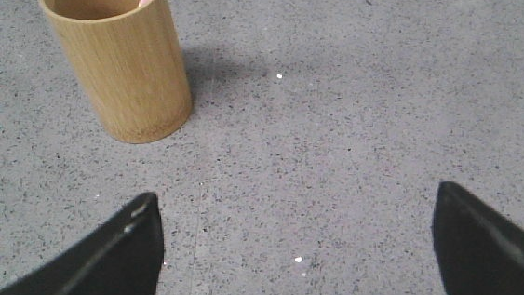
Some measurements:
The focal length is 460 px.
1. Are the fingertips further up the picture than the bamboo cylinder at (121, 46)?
No
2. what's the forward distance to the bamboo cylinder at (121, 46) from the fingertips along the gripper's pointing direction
7.7in
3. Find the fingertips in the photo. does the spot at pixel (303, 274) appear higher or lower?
Lower
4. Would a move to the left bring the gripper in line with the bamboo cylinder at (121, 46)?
Yes
